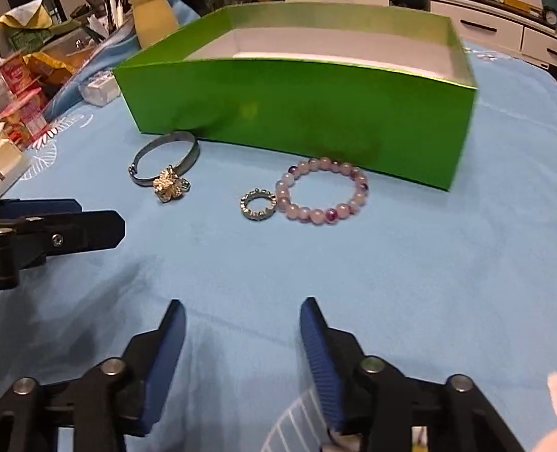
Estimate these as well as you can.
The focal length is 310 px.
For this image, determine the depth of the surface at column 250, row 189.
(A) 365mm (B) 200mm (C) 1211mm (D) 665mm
B
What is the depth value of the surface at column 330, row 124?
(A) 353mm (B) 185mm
B
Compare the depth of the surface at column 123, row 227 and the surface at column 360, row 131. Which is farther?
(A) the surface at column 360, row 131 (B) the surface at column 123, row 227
A
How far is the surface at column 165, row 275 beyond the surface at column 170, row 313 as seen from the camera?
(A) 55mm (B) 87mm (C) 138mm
A
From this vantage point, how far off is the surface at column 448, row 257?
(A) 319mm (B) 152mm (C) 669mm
B
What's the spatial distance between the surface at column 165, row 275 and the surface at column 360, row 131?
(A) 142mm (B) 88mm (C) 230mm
A
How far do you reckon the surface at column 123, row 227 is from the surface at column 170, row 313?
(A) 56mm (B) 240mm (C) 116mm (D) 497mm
A
